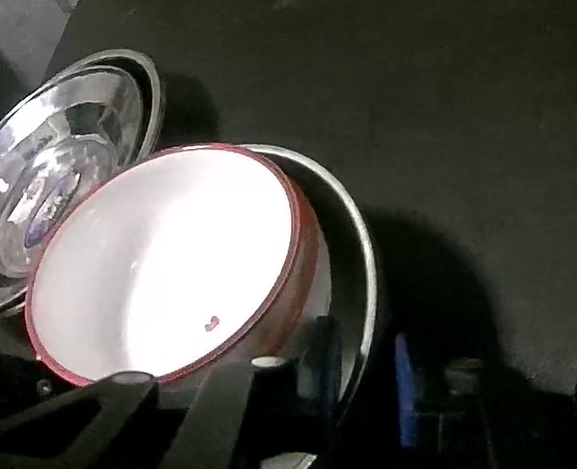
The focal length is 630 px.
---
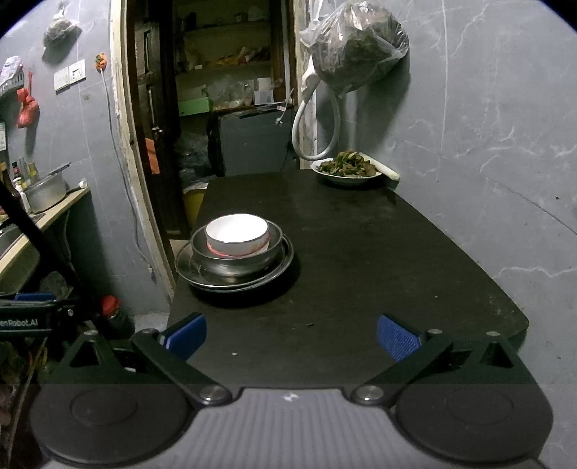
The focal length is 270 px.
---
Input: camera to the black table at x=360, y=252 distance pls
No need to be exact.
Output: 43 centimeters.
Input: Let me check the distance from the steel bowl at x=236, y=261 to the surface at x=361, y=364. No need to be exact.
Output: 19 centimeters.
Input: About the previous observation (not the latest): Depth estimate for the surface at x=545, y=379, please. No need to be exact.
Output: 18 centimeters.
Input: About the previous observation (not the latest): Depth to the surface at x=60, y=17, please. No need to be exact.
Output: 112 centimeters.
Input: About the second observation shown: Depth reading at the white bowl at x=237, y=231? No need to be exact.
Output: 36 centimeters.
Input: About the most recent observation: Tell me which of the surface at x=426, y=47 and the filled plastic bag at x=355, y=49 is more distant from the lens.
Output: The filled plastic bag at x=355, y=49.
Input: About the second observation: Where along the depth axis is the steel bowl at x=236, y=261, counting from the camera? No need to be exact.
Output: 33 centimeters.
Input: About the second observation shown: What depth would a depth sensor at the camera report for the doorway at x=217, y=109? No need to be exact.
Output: 194 centimeters.
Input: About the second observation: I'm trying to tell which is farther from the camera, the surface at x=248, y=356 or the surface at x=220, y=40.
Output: The surface at x=220, y=40.
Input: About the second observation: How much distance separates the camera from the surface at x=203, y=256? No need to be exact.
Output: 34 centimeters.
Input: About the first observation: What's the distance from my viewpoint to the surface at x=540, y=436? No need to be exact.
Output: 7 centimeters.
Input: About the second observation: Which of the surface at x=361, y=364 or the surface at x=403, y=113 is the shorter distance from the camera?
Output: The surface at x=361, y=364.
